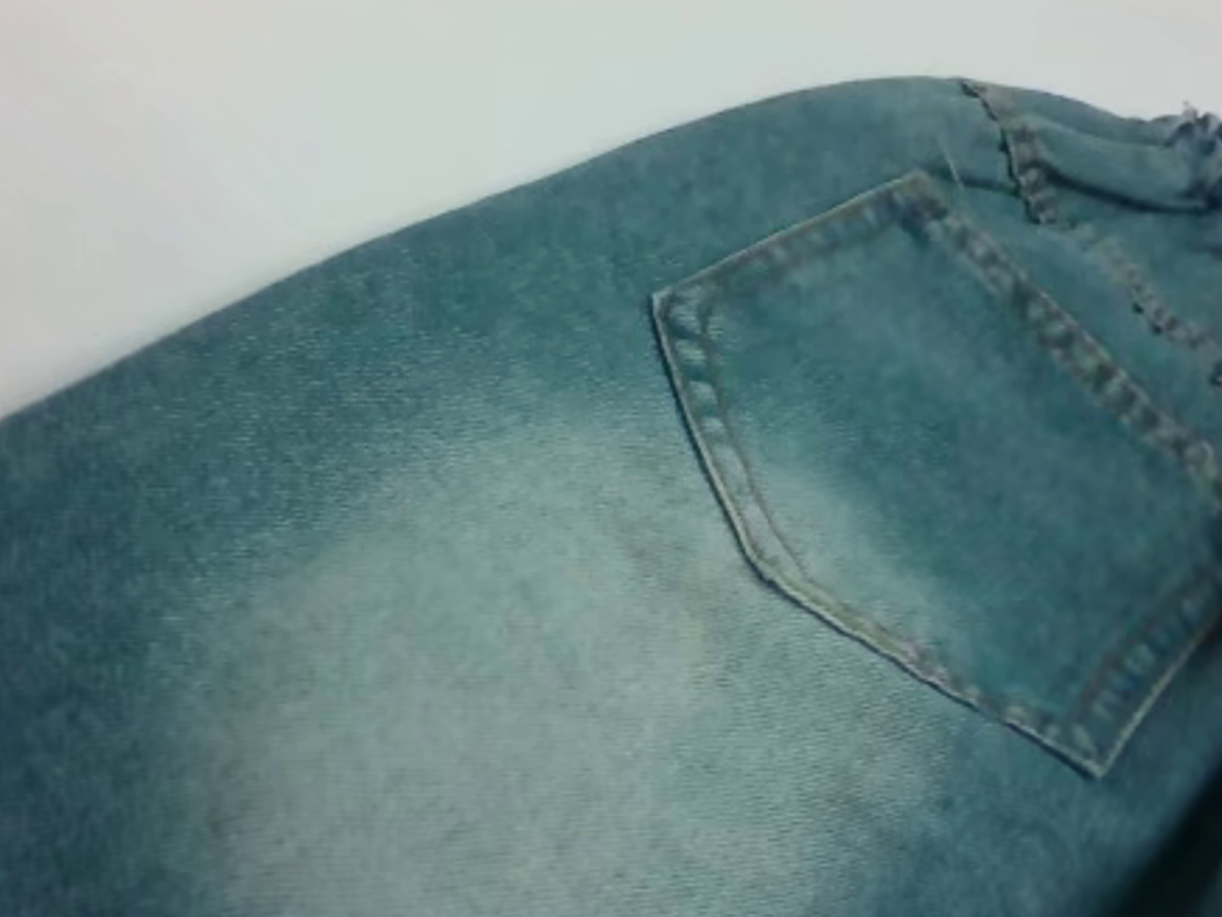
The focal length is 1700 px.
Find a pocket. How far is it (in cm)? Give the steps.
Position in the image: (931, 455)
Endpoints: (724, 261), (1165, 685)
Span in the image = √((1165 − 724)² + (685 − 261)²) = 612 px
True span ≈ 11.5 cm
Distance from the camera = focal length × true span / span in the image = 1700 × 11.5 / 612 = 31.9 cm
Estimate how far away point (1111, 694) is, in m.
0.31
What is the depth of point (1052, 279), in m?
0.38
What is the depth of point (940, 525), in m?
0.32
